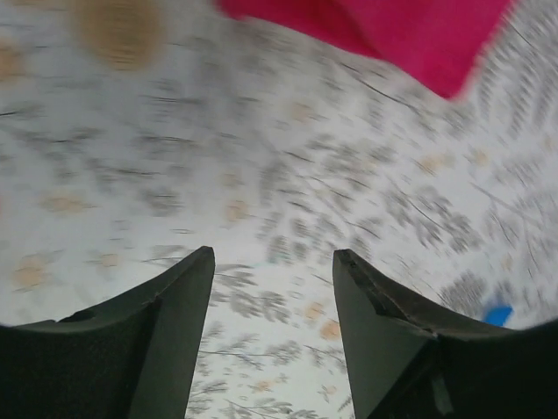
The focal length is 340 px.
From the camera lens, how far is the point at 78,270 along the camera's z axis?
18.9 cm

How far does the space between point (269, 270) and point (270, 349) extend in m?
0.067

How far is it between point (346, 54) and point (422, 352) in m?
0.165

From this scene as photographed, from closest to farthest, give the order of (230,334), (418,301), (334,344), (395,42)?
(418,301) → (395,42) → (230,334) → (334,344)

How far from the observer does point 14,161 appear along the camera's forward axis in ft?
0.531

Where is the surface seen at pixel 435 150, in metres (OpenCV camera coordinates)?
(0.103, -0.038, 0.222)

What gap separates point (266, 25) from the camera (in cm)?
16.9

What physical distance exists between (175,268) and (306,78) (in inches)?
4.87

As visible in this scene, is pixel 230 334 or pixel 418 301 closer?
pixel 418 301

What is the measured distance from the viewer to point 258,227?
0.686 ft

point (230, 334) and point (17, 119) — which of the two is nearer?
point (17, 119)

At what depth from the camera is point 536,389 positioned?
39mm

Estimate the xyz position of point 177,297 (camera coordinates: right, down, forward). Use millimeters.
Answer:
(-30, 26, 99)

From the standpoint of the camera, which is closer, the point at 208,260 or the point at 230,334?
the point at 208,260

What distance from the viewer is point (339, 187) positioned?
0.214 metres

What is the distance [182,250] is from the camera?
0.202 m

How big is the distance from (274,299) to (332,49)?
158 mm

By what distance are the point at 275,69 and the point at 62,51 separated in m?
0.098

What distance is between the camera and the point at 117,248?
0.191 m

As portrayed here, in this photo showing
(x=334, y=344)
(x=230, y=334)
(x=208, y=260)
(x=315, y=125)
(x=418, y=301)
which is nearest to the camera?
(x=418, y=301)

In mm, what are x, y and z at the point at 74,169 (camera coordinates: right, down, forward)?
(-103, -20, 170)

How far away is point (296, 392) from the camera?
0.895ft

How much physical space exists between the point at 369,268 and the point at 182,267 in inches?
2.52
